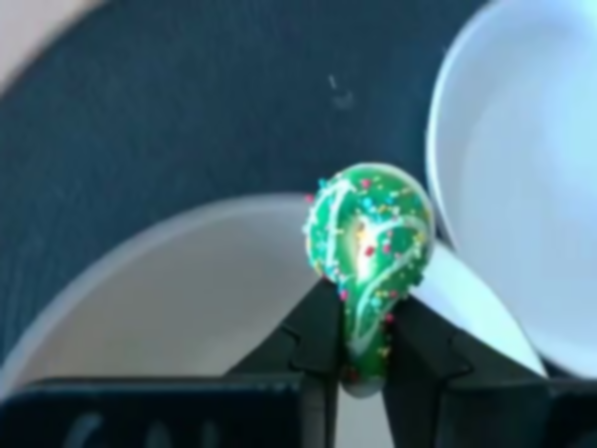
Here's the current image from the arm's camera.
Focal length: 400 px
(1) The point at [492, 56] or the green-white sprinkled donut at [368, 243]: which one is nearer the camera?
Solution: The green-white sprinkled donut at [368, 243].
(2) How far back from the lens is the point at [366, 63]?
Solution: 19.5 cm.
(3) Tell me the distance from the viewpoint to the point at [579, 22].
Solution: 20.5 cm.
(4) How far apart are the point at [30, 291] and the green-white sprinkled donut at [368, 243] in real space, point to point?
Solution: 14.1 cm.
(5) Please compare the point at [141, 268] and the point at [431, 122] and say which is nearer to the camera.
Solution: The point at [141, 268].
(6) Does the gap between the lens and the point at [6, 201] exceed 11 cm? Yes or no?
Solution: Yes.
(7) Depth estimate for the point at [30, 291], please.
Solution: 16.0 cm.
